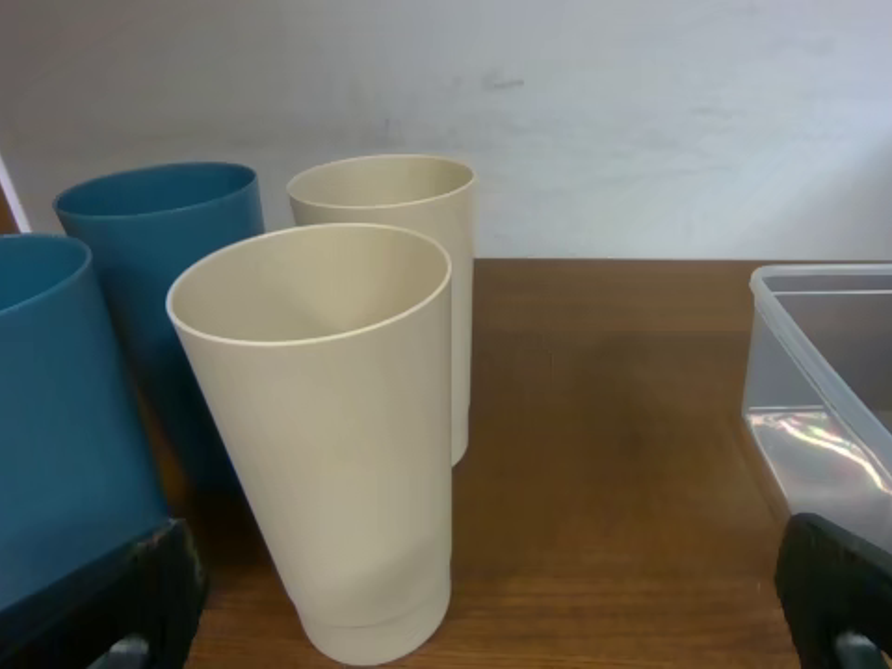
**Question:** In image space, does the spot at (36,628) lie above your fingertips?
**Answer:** no

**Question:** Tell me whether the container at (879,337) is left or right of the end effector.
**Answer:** right

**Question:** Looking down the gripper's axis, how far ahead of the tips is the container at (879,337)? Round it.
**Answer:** 10 inches

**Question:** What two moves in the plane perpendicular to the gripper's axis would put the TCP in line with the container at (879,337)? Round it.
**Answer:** 9 inches to the right and 4 inches down

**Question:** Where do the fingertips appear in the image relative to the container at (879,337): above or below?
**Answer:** below

